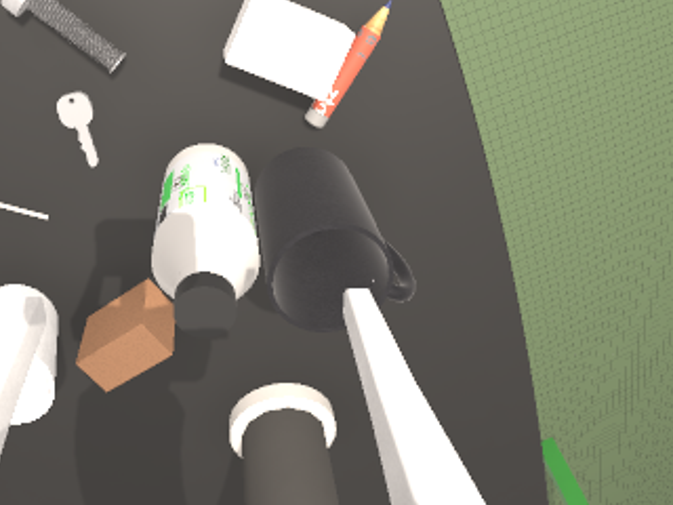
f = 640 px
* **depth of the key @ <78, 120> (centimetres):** 37.9
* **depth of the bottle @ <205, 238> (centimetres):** 31.1
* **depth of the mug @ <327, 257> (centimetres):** 42.3
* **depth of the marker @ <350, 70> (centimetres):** 38.6
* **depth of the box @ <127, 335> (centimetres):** 40.3
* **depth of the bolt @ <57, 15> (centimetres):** 32.6
